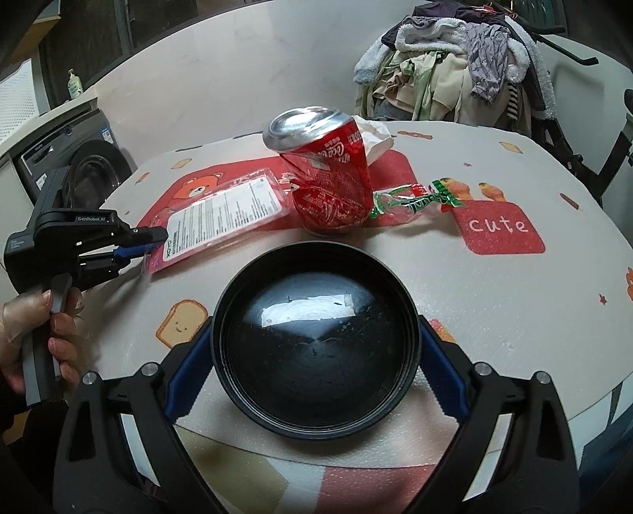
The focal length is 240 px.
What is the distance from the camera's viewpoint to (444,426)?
90mm

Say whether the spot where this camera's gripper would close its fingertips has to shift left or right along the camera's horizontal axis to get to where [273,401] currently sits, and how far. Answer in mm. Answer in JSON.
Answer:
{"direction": "left", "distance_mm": 20}

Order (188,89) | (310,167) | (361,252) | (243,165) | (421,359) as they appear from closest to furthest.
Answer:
(421,359) → (361,252) → (310,167) → (243,165) → (188,89)

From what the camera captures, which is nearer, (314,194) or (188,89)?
(314,194)

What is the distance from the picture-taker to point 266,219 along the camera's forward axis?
0.216 metres

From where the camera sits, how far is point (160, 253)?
20.6cm

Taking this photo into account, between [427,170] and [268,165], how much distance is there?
21.6 cm

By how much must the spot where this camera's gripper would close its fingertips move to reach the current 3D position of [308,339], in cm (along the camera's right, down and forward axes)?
(-0.5, 0.2, -2.3)

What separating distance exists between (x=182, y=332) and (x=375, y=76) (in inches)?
38.57

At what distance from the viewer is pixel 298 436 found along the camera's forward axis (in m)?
0.074

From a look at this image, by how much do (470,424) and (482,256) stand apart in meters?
0.154

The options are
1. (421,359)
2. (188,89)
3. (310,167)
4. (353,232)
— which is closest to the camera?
(421,359)

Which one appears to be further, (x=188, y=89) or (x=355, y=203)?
(x=188, y=89)

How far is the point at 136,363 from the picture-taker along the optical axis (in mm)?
139

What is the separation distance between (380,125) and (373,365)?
241 millimetres

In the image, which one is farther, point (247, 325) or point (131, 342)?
point (131, 342)

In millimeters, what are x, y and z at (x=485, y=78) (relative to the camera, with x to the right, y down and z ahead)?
(449, -465, 402)

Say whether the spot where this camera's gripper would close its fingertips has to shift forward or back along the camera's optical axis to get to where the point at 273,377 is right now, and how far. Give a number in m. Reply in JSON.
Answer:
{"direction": "back", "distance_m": 0.033}

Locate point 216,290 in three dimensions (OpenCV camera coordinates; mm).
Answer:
(-79, 30, 180)

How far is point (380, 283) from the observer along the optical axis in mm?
114

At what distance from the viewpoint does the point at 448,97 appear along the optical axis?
0.489 metres

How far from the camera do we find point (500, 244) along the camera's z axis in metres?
0.164

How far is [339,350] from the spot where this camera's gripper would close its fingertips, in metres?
0.029

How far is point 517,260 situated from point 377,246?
123 mm

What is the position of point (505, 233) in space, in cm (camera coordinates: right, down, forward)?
(17.0, -1.8, 17.2)

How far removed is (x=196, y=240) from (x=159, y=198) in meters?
0.205

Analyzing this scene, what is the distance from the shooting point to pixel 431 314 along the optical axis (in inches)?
5.43
